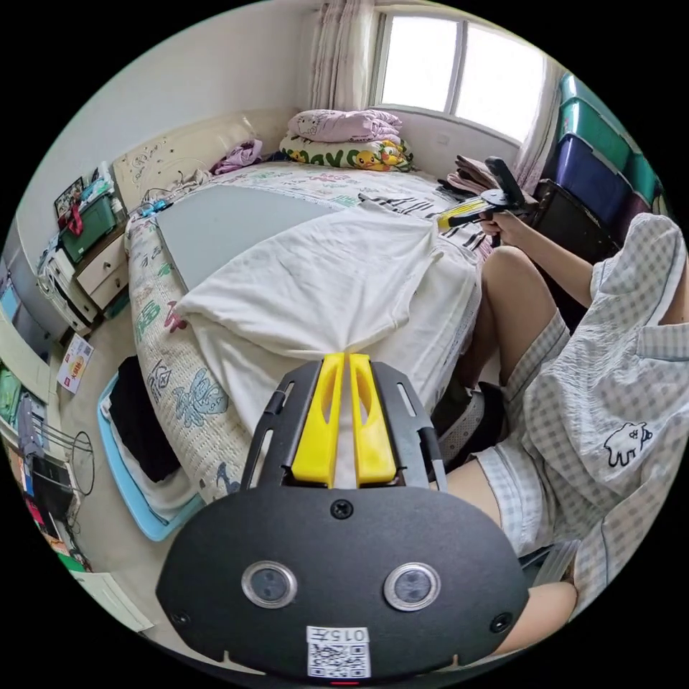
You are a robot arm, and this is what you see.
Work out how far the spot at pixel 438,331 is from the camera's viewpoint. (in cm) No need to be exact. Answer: 30cm.
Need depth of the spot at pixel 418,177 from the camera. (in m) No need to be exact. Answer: 1.06m.
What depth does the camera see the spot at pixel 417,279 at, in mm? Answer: 328mm.
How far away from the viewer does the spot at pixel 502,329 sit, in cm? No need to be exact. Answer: 41cm.
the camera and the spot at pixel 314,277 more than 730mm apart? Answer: No.
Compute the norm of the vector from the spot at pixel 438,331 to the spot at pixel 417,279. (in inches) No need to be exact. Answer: 4in.
